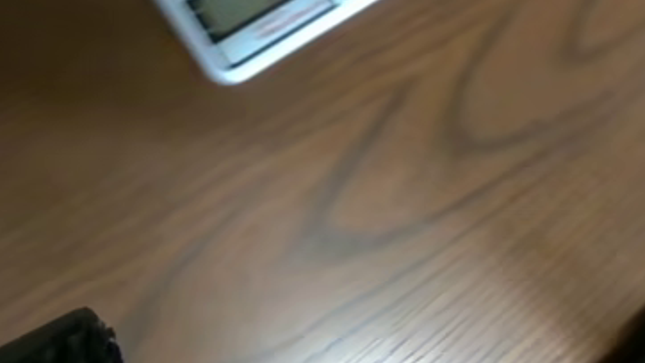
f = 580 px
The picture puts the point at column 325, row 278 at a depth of 304 millimetres.
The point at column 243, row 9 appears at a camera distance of 283 millimetres.
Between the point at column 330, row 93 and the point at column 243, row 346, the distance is 135 millimetres.
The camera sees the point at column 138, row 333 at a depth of 287 millimetres.
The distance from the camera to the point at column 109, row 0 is 290 millimetres.
